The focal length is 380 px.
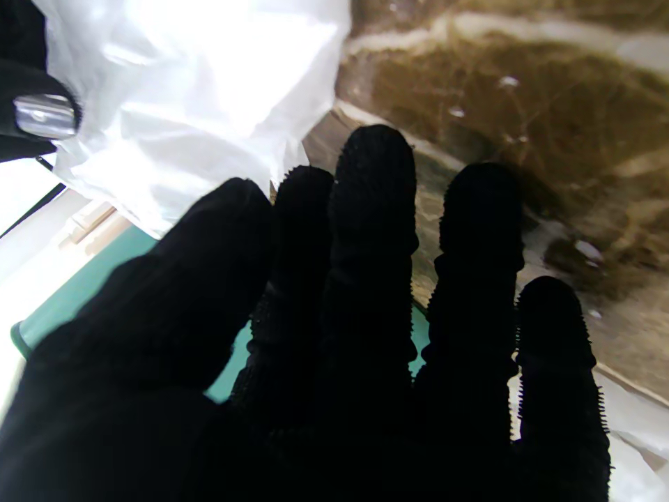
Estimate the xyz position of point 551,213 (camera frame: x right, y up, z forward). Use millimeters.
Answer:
(53, 9, 91)

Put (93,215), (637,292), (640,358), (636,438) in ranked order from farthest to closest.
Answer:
1. (93,215)
2. (636,438)
3. (640,358)
4. (637,292)

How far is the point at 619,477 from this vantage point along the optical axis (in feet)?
0.50

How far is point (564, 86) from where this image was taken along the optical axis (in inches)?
2.61

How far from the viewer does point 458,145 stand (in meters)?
0.09

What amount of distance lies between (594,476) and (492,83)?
9.5 cm

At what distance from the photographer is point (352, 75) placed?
9.6 centimetres

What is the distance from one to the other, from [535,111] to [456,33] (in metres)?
0.02

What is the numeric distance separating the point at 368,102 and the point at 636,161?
61mm

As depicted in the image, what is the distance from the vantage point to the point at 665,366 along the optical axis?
111mm

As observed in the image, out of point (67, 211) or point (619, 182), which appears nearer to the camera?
point (619, 182)

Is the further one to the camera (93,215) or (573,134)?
(93,215)

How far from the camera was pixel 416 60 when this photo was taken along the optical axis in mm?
81

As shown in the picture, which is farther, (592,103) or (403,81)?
(403,81)

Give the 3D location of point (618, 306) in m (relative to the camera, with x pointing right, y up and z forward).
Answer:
(0.079, -0.015, 0.103)

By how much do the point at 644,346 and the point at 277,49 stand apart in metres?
0.14

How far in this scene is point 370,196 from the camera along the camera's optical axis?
0.08 m

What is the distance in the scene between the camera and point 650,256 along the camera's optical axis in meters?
0.08

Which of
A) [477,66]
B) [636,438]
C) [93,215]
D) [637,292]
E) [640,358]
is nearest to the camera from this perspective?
[477,66]

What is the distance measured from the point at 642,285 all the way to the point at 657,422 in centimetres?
8.4

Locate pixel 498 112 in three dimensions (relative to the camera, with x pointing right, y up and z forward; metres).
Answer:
(0.034, 0.029, 0.079)

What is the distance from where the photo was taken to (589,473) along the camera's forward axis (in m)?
0.09

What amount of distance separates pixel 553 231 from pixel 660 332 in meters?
0.04
